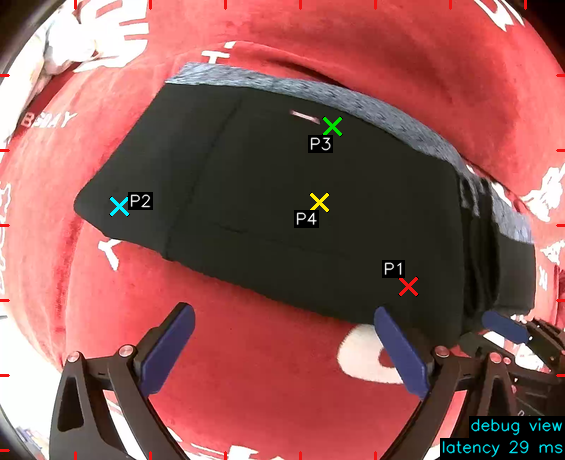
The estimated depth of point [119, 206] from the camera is eighteen centimetres.
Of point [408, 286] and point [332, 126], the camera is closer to point [408, 286].
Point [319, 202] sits twenty centimetres from the camera.
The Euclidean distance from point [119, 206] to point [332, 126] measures twenty-five centimetres.
